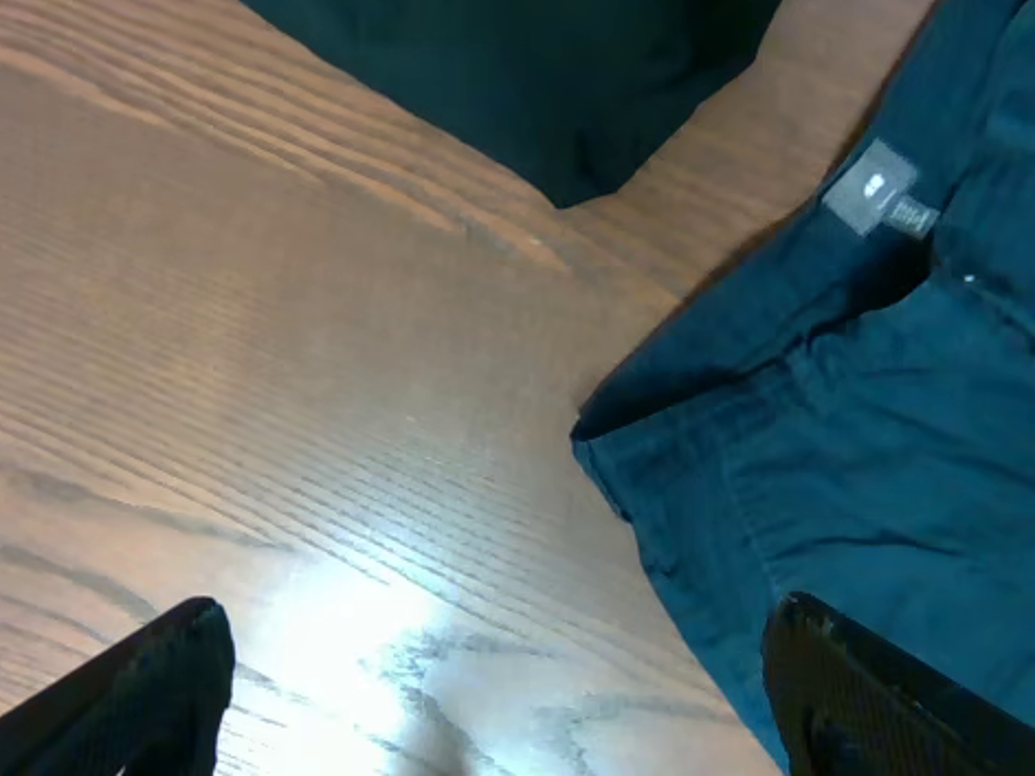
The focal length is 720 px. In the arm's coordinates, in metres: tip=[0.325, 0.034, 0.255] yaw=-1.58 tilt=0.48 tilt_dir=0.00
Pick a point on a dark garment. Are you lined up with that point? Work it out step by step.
Dark garment: pixel (561, 73)
Where the gripper would land: (496, 462)
Offset right in the image ≈ 0.028 m
Offset up in the image ≈ 0.184 m
Image right, in the arm's axes = (cos(yaw), sin(yaw)) = (cos(-1.58), sin(-1.58)) = (-0.009, -1.000)
Image up, in the arm's axes = (-sin(yaw), cos(yaw)) = (1.000, -0.009)
Move = offset right · image right + offset up · image up = 0.028 · (-0.009, -1.000) + 0.184 · (1.000, -0.009) = (0.184, -0.030) m
Target = tip + move = (0.325, 0.034) + (0.184, -0.030) = (0.509, 0.004) m
Length of the move = √(0.184² + (-0.030)²) = 0.186 m
Lined up (within 0.02 m)? 0.186 ≥ 0.02, so no
